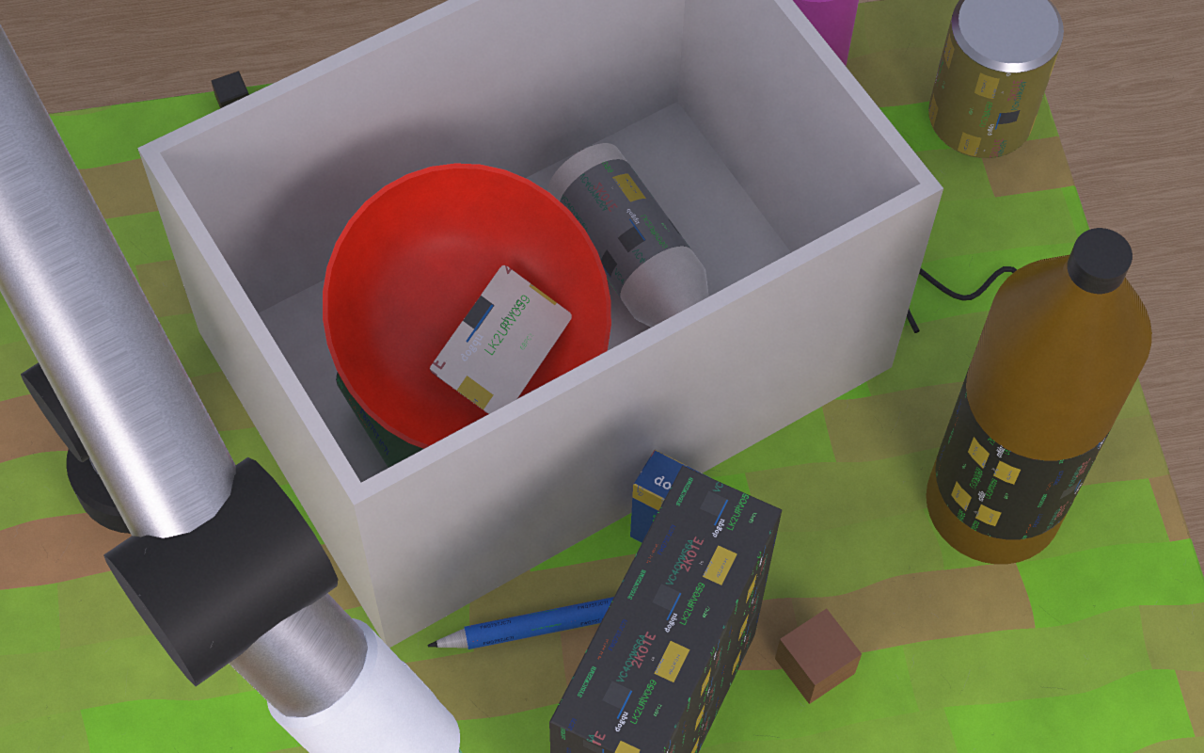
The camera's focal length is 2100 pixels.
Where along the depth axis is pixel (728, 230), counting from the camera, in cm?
143 cm
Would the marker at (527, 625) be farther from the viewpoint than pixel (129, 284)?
yes
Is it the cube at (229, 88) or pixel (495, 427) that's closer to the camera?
pixel (495, 427)
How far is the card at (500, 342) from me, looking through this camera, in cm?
128 cm
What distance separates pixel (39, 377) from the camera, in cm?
120 cm
